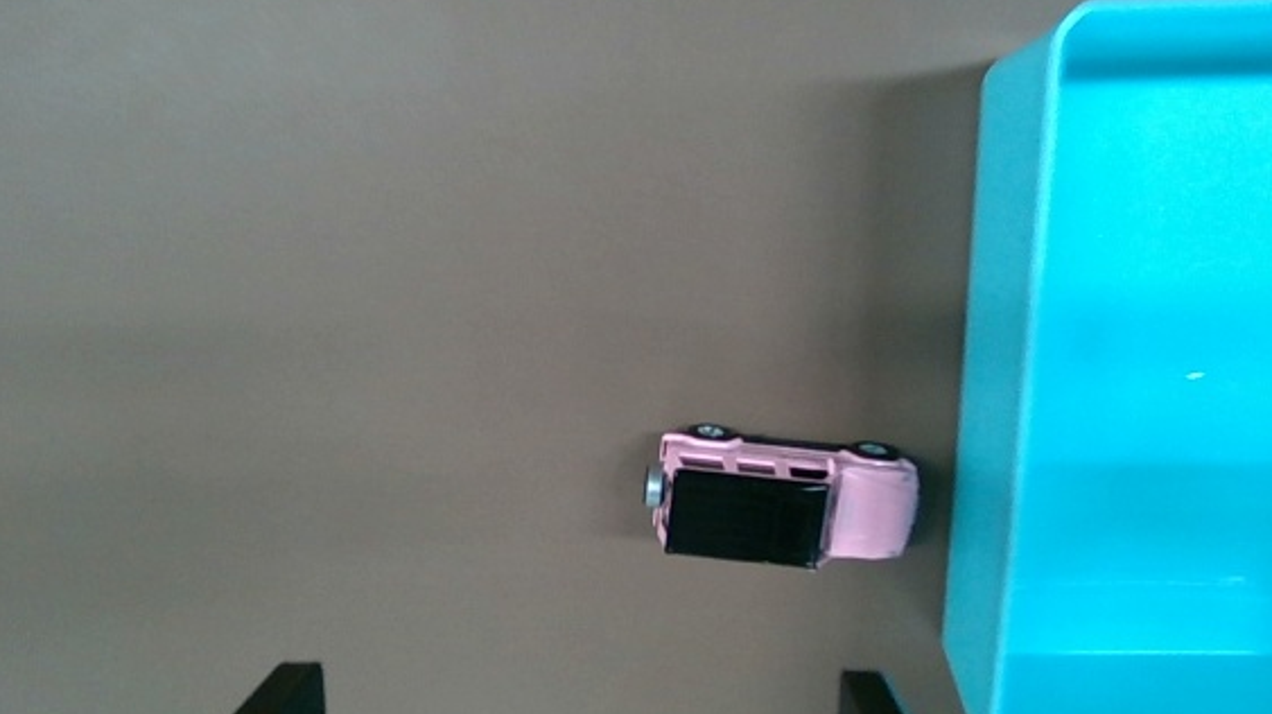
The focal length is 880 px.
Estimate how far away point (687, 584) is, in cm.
46.1
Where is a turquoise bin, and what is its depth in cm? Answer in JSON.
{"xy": [1155, 622], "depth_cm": 45.6}
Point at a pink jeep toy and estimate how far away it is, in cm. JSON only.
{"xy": [728, 498], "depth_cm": 40.2}
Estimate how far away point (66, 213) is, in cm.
42.0
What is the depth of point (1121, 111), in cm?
39.0
